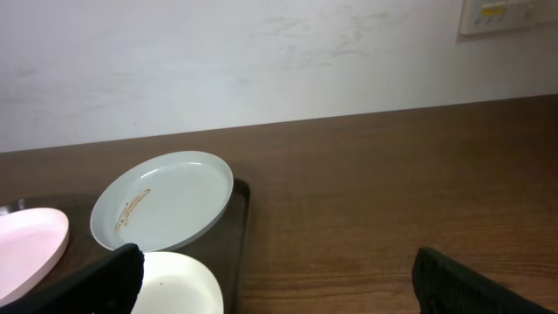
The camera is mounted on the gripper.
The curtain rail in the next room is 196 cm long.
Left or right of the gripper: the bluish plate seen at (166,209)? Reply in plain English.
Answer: For the bluish plate seen at (166,209), it's left.
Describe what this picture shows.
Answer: Pale, rounded dishes sit on the left of a brown wood-look surface in front of a white wall, with dark gripper fingers at the lower edges.
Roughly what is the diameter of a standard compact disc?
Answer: About 12 cm
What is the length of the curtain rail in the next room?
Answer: The curtain rail is 196 cm long.
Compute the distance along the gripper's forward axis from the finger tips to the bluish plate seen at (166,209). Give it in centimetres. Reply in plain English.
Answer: Approx. 25.1 cm.
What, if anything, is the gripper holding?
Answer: Nothing, it is open
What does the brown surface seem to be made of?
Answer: It seems to be made of wood or a wood-look material.
